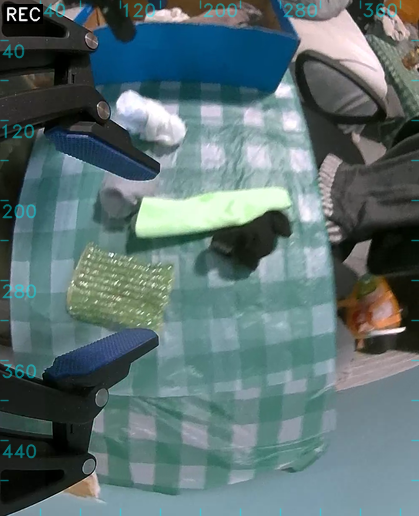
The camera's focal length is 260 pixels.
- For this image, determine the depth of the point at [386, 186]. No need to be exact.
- 474 mm
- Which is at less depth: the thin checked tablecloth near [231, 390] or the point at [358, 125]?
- the thin checked tablecloth near [231, 390]
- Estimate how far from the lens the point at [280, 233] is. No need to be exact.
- 265 mm
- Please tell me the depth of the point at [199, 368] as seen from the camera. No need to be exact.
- 257 mm
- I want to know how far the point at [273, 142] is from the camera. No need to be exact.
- 318 mm
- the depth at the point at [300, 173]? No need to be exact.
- 315 mm
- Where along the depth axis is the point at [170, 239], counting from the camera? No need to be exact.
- 278 mm
